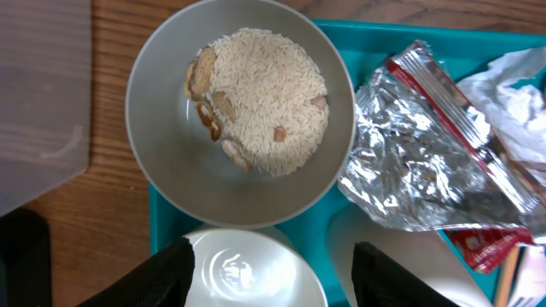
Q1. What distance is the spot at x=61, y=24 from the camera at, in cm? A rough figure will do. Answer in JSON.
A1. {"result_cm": 18}

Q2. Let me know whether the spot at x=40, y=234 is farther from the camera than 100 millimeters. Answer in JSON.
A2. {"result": true}

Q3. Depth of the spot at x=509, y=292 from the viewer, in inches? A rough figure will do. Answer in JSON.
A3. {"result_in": 8}

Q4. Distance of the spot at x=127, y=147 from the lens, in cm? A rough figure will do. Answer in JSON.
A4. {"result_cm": 20}

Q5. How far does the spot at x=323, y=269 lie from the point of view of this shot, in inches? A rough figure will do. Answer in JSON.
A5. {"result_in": 8}

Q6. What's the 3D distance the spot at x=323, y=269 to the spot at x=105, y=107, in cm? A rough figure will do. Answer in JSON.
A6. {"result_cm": 20}

